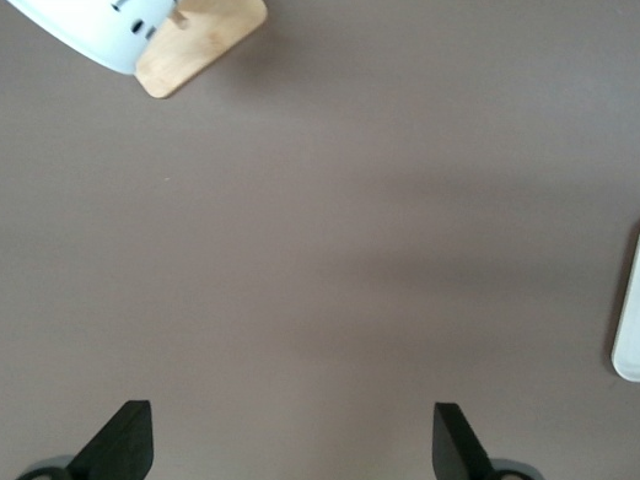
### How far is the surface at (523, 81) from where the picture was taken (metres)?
0.530

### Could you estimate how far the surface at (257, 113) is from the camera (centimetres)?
54.5

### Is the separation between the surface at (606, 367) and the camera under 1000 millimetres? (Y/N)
Y.

